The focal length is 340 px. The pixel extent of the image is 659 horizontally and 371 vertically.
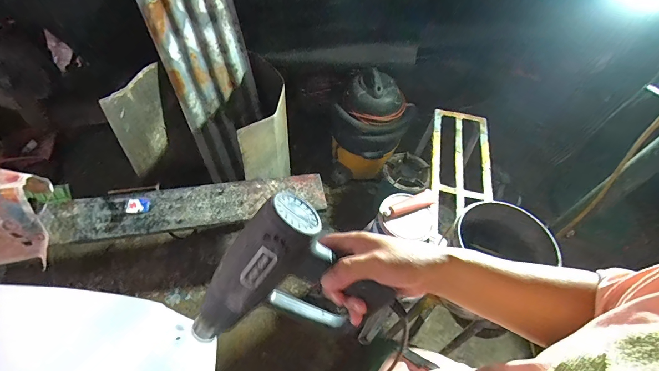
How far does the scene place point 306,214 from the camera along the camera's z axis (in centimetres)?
37.0

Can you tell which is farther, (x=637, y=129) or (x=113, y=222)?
(x=113, y=222)

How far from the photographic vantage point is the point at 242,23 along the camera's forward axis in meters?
1.403

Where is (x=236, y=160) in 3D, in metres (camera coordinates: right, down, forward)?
(-0.451, -0.119, 1.623)

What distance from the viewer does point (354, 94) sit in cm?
151.2

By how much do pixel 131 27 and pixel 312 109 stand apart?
96.3cm

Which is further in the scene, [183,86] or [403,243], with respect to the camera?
[183,86]

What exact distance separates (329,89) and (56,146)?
1.533 metres

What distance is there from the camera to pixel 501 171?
1549 millimetres

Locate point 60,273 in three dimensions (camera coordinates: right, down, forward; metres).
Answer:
(-1.218, 0.398, 1.521)

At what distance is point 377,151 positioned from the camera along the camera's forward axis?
5.173 ft

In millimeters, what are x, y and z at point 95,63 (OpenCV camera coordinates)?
(-1182, -617, 1696)

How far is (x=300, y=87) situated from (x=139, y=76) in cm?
65.0

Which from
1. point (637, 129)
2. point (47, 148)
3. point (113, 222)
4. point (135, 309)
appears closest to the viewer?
point (135, 309)

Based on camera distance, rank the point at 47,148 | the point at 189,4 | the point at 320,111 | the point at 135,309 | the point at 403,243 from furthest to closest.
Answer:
the point at 47,148 → the point at 320,111 → the point at 189,4 → the point at 135,309 → the point at 403,243

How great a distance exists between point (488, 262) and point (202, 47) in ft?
4.652

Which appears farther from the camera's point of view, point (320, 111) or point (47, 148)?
point (47, 148)

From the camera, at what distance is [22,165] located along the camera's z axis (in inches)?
73.08

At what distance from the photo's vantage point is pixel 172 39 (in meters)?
1.350

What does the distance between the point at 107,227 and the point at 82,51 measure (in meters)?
1.048

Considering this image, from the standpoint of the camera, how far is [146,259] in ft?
5.100

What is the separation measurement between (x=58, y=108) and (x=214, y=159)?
0.934m

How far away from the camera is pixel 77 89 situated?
5.726ft
